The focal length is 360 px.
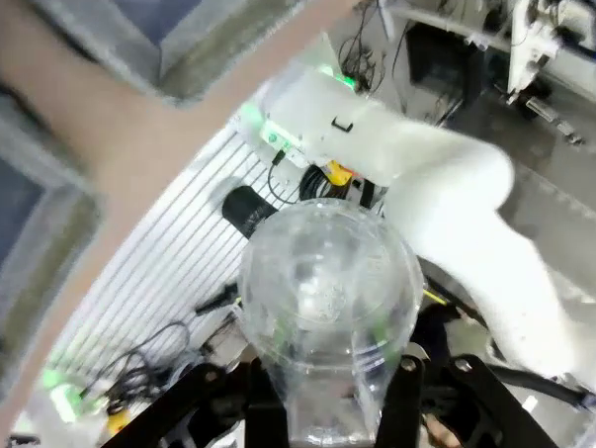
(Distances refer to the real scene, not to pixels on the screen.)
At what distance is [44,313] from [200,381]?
0.871 ft

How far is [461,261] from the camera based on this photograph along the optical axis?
0.404 meters

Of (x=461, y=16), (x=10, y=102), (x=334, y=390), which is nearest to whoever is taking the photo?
(x=334, y=390)

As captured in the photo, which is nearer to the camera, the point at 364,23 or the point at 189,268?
the point at 189,268

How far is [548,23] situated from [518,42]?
219mm

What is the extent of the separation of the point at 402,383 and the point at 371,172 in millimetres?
437

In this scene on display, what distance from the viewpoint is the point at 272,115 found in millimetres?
585

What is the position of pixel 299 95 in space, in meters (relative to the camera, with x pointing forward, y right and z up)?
(0.554, 0.002, 0.207)

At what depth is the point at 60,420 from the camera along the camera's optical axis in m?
0.513

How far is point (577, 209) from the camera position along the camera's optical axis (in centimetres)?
207.3

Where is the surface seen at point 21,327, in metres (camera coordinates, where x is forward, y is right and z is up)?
(0.275, -0.281, -0.103)

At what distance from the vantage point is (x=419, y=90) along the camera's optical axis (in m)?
2.293

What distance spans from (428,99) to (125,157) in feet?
8.363

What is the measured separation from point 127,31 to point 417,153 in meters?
0.367

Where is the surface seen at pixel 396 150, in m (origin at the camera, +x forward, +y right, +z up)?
(0.464, 0.133, 0.099)

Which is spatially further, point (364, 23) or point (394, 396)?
point (364, 23)

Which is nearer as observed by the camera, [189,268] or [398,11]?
[189,268]

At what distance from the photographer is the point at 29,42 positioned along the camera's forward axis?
20.1cm

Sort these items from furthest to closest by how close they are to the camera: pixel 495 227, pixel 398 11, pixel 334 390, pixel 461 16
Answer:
pixel 461 16, pixel 398 11, pixel 495 227, pixel 334 390

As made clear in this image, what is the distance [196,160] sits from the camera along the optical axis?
572 millimetres

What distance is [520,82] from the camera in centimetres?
131.3

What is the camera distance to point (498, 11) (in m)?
2.161

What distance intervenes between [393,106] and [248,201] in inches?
72.76
